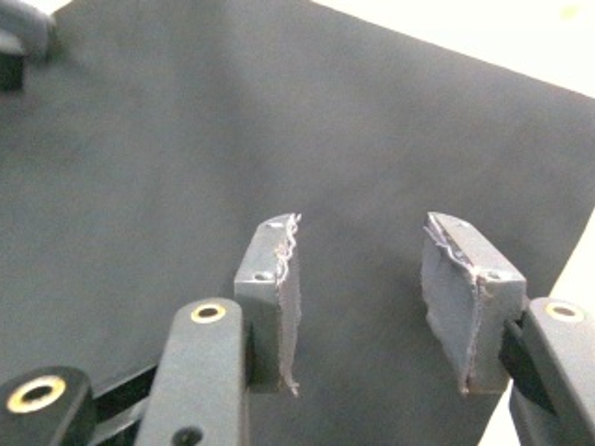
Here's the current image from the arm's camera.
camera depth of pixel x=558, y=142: 149 millimeters
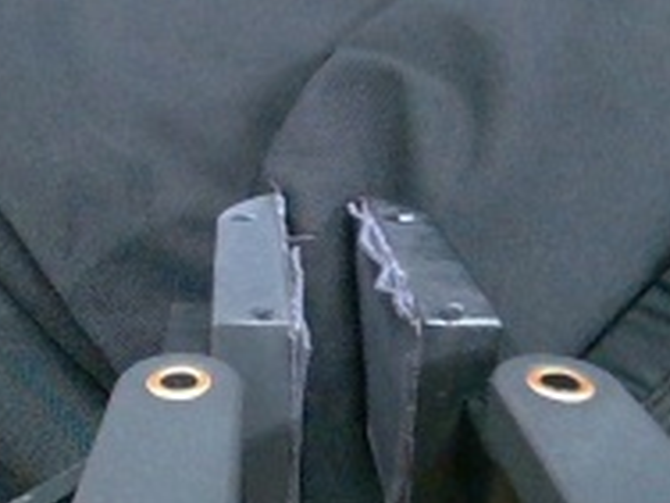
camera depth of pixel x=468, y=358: 77 millimeters
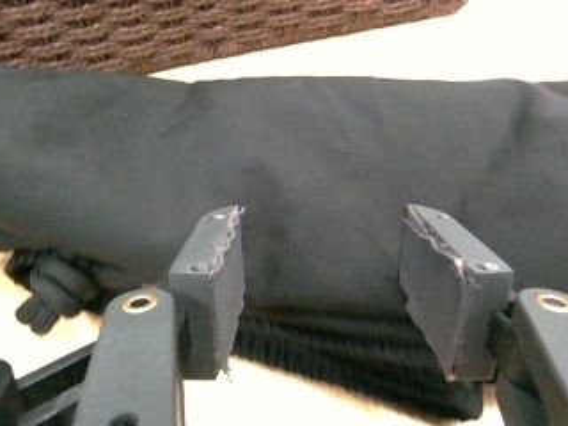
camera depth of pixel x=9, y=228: 138 millimeters
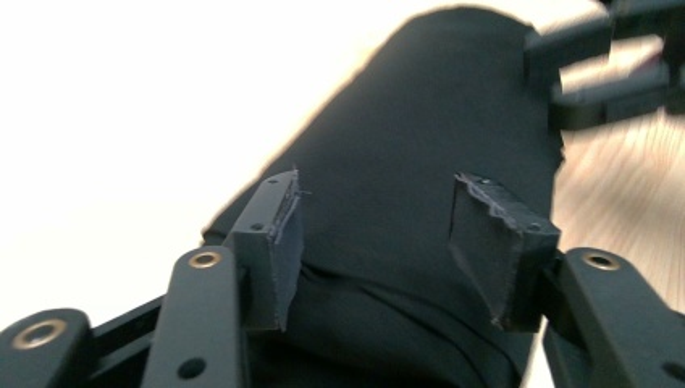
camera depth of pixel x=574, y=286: 65 millimeters
